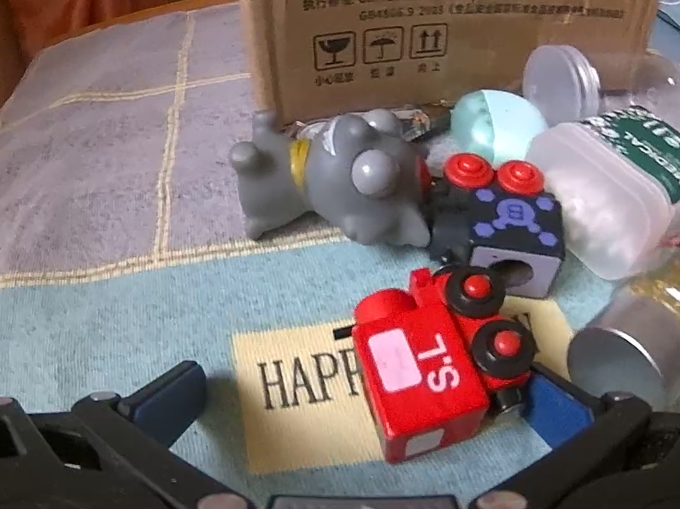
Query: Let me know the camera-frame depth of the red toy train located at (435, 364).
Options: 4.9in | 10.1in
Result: 4.9in
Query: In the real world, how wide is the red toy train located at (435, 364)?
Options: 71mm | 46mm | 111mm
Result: 46mm
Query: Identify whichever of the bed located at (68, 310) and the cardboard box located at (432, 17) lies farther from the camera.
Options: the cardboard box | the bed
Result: the cardboard box
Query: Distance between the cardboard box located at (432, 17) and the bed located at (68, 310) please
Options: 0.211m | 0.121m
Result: 0.211m
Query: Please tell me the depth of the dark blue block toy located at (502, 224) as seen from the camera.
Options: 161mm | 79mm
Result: 161mm
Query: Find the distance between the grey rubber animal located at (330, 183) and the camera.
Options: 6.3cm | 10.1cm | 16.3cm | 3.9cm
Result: 16.3cm
